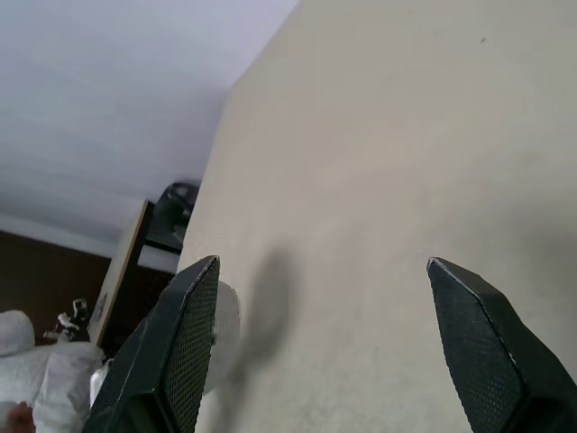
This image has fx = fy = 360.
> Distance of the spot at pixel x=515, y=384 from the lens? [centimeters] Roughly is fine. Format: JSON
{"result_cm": 6}
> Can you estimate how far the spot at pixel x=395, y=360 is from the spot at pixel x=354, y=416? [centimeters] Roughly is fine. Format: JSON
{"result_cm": 4}
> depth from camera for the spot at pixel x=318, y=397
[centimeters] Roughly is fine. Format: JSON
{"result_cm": 21}
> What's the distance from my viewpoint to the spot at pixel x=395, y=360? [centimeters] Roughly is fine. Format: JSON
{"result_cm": 17}
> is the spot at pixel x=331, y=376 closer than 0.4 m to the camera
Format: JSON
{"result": true}
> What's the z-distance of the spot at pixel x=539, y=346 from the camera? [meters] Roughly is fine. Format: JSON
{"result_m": 0.07}
